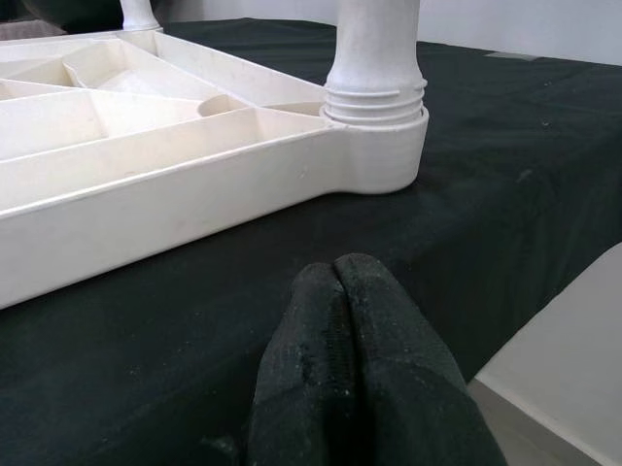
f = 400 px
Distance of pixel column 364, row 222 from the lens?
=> 0.186 meters.
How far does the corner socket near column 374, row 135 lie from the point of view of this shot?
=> 0.188 meters.
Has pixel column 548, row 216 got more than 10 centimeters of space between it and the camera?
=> Yes.
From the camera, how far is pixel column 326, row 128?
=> 0.206 meters.
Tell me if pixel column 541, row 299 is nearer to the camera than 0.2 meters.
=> No.
